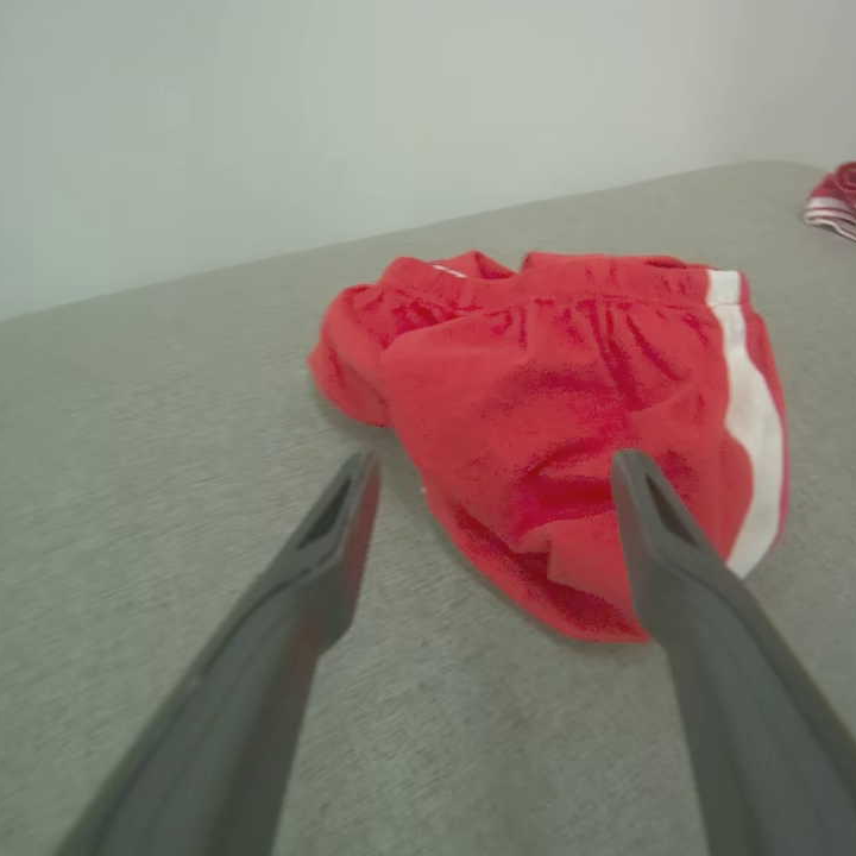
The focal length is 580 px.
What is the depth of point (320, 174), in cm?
53.5
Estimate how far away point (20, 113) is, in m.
0.397
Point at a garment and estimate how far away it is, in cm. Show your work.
Pixel: (551, 364)
Edge pixels: (402, 444), (785, 450)
Apparent span = √((785 - 402)² + (450 - 444)²) = 383 px
Real span ≈ 13.8 cm
Distance = focal length × real span / apparent span = 580 × 13.8 / 383 = 20.9 cm
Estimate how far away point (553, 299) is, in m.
0.217
